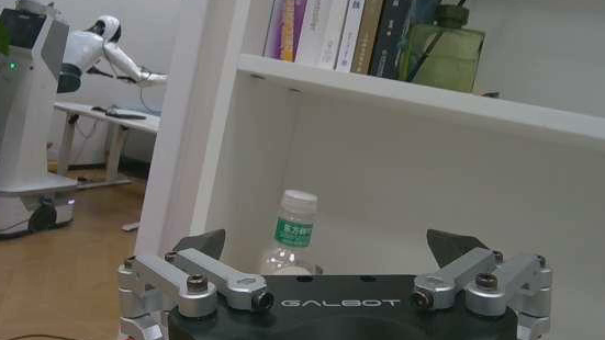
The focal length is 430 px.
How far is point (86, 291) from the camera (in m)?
2.03
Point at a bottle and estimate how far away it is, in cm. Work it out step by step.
Pixel: (440, 58)
Edges: (410, 38), (478, 53)
Apparent size = sqrt((478 - 410)**2 + (53 - 38)**2) = 70 px
Real size ~ 8.3 cm
Distance from the camera = focal length * real size / apparent size = 430 * 8.3 / 70 = 51.0 cm
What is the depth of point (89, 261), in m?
2.33
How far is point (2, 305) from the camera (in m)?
1.78
